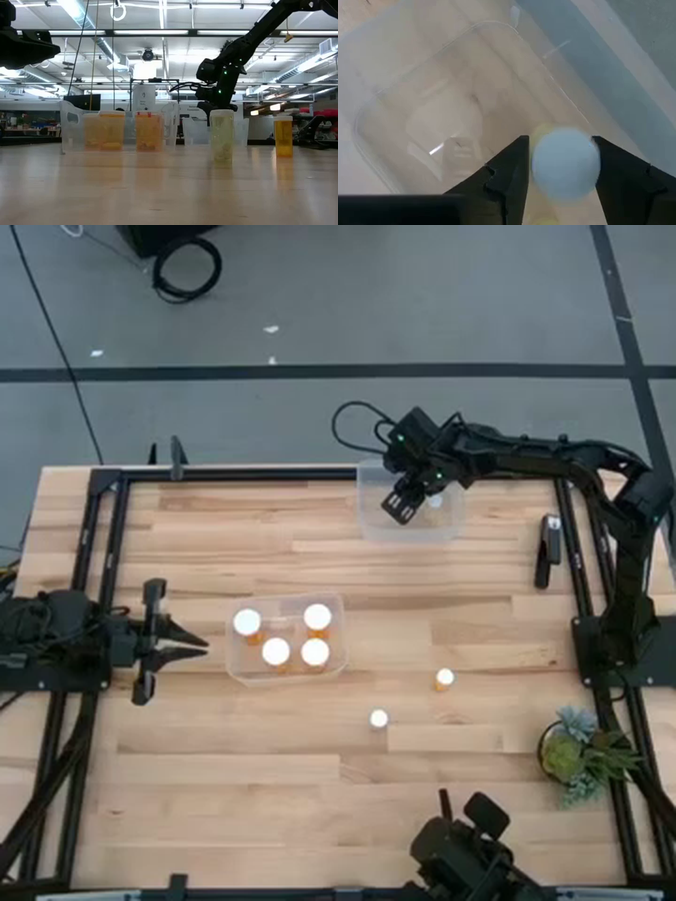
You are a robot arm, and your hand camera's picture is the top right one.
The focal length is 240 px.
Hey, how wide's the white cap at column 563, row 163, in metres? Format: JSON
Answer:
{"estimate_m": 0.026}
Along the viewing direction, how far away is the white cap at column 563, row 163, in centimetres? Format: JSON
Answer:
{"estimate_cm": 8.9}
